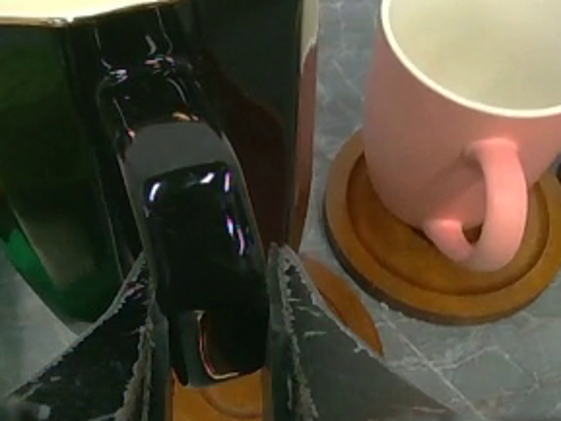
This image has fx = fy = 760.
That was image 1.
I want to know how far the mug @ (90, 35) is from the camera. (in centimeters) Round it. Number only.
11
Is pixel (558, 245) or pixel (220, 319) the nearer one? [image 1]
pixel (220, 319)
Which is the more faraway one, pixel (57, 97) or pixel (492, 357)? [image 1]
pixel (492, 357)
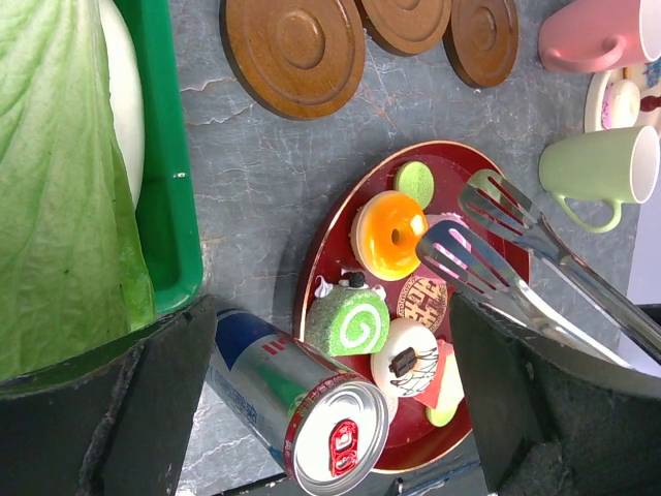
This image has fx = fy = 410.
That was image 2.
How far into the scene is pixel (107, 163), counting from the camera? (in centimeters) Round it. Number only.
12
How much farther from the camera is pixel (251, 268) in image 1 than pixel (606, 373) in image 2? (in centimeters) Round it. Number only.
3
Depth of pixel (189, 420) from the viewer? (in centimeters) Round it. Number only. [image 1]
29
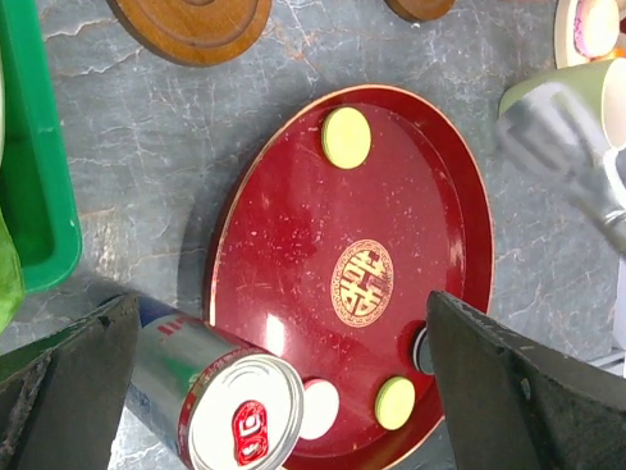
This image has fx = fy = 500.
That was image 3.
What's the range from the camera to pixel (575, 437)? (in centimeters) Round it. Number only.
7
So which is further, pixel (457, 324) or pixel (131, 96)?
pixel (131, 96)
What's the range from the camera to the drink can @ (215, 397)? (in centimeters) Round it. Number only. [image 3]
17
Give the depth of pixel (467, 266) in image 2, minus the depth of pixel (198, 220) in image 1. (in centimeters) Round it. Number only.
12
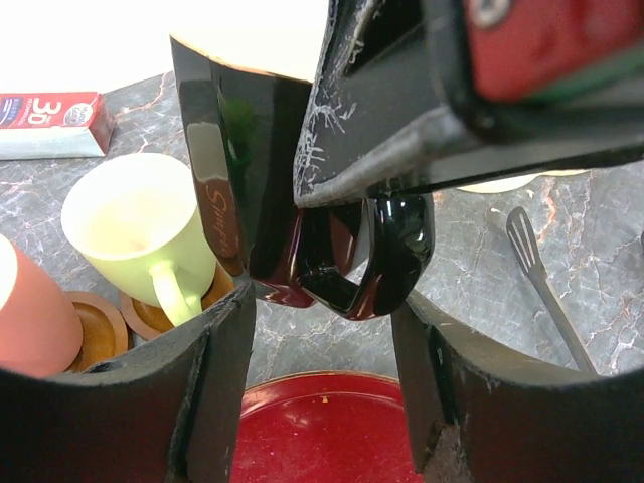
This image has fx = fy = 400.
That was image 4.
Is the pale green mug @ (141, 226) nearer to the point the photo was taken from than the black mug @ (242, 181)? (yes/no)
no
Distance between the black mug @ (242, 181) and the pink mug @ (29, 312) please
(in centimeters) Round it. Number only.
20
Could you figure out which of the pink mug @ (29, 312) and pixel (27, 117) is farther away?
pixel (27, 117)
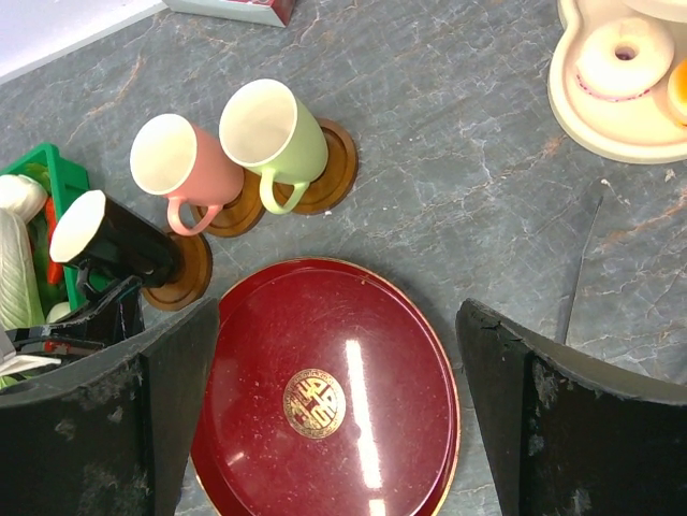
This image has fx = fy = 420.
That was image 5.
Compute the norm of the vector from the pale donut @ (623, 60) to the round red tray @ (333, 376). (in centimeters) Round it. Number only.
39
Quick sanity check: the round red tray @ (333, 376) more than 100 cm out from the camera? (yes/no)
no
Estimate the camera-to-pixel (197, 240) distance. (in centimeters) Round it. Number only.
51
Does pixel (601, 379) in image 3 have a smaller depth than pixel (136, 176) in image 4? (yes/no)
yes
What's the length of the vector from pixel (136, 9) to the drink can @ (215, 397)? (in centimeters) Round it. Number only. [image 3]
21
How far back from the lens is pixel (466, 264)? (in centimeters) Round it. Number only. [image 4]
35
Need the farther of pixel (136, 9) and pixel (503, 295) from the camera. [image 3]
pixel (503, 295)
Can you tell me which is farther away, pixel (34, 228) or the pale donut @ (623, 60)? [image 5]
pixel (34, 228)
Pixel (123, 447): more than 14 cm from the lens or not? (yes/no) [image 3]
yes
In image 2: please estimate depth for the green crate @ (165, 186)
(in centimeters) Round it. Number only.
19
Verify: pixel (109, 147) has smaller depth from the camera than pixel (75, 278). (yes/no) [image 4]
no
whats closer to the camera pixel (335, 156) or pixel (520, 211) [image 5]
pixel (520, 211)
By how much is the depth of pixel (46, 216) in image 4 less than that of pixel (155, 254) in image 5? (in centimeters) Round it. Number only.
9
